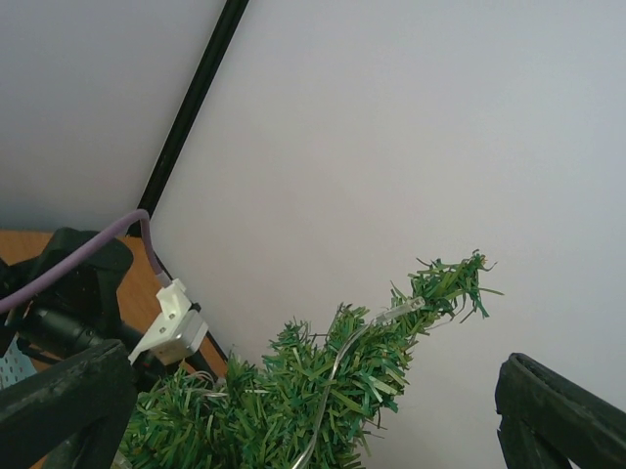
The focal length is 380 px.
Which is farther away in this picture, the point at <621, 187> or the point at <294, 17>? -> The point at <294, 17>
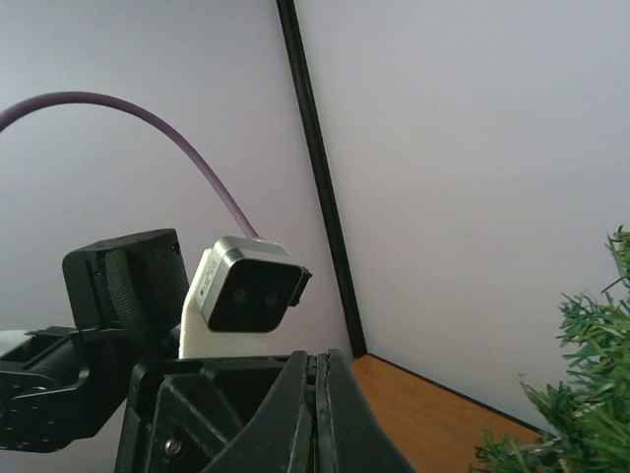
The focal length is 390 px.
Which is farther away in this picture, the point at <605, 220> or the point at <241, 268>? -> The point at <605, 220>
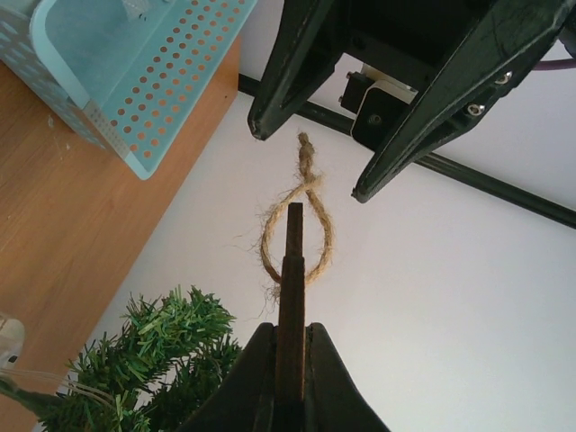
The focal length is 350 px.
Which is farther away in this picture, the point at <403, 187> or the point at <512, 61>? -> The point at <403, 187>
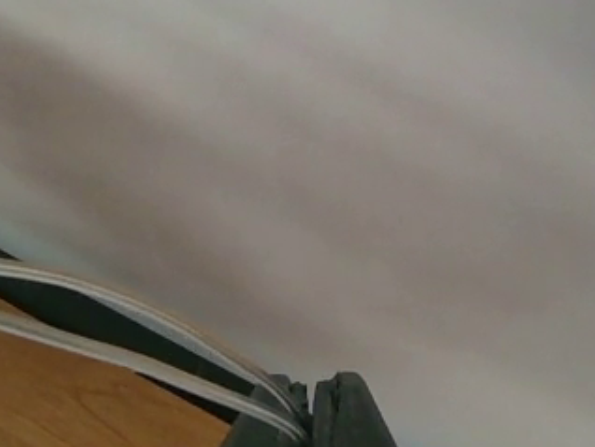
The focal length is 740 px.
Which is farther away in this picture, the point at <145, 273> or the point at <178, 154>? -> The point at <145, 273>
